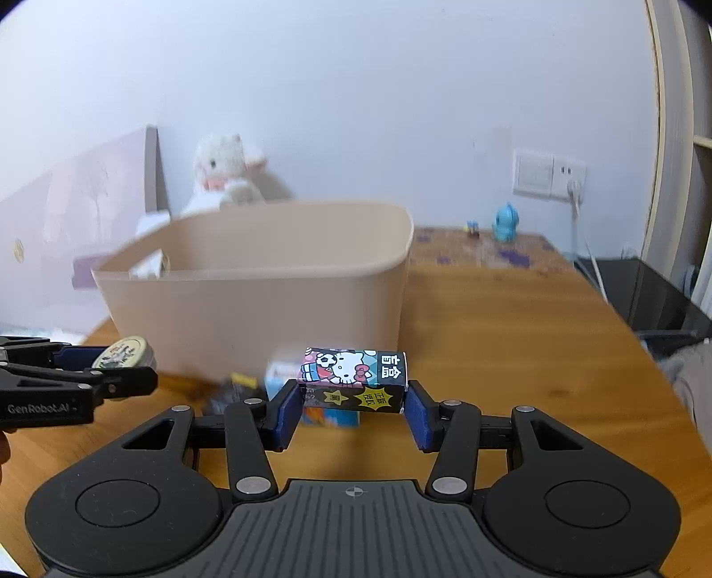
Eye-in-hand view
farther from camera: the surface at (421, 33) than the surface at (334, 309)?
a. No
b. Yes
b
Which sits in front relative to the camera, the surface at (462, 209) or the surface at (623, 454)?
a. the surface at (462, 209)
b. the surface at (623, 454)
b
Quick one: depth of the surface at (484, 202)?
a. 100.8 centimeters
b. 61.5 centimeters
b
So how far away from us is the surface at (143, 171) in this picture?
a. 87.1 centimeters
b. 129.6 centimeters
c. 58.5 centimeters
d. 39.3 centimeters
c
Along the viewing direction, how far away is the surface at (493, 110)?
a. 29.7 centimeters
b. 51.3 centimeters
b
